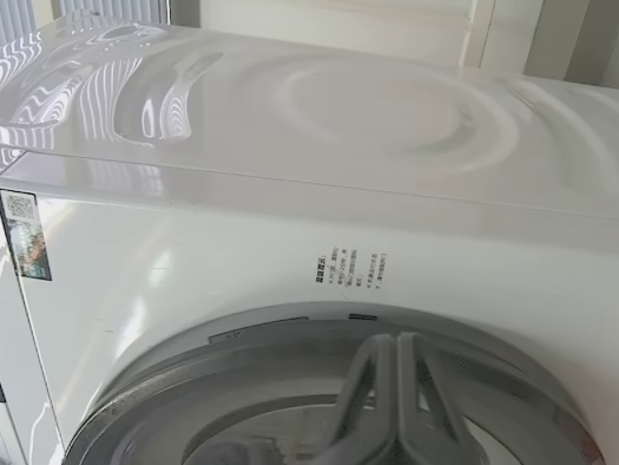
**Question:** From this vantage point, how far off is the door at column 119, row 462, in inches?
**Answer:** ~17.8 inches

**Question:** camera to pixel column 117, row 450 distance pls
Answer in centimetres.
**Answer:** ~44.2 centimetres

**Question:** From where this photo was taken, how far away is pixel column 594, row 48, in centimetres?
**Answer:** ~104.5 centimetres

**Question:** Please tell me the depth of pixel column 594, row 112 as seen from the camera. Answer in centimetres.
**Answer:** ~66.7 centimetres

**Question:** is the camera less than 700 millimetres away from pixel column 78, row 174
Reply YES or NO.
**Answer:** YES

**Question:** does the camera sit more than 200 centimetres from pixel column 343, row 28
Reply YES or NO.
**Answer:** NO

